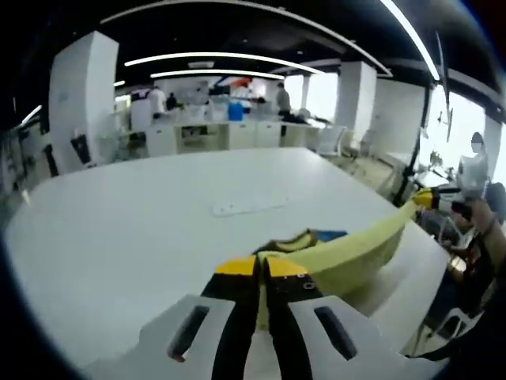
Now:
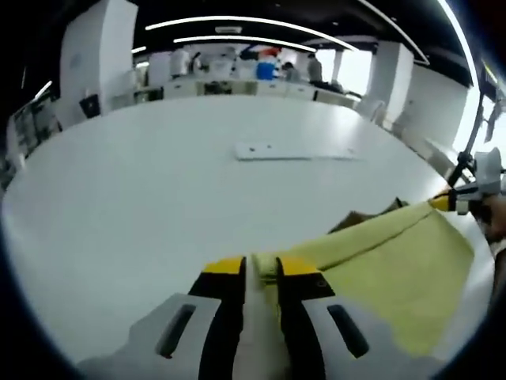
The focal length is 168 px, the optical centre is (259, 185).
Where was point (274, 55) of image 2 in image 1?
[245, 86]
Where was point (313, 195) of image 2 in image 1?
[251, 233]
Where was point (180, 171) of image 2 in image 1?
[186, 225]
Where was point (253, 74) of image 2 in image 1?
[224, 115]
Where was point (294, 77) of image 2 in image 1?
[264, 109]
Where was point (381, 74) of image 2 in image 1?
[346, 95]
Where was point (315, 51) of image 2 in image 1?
[284, 79]
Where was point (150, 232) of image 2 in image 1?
[180, 255]
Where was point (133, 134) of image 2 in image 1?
[144, 196]
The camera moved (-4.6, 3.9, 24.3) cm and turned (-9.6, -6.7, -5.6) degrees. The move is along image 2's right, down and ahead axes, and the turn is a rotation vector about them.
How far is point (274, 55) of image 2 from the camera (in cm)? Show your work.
In image 1: (245, 86)
Lens distortion: too large to triangulate
Depth by eye ≈ 466.0 cm
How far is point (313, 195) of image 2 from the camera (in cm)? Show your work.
In image 1: (251, 233)
Lens distortion: small
With the camera's turn undone = (251, 233) rotated by (9.6, 6.7, 5.6) degrees = (267, 204)
Parallax in x = 267 - 313 = -46 px
Pixels from centre = 267 - 259 = 8 px
Depth = (focal length · move right - pixels from centre · move ahead) / parallax = (168 · (-4.6) - 8 · 24.3) / (-46) = (-772.8 - 194.4) / (-46) = -967.2 / (-46) = 21.0 cm
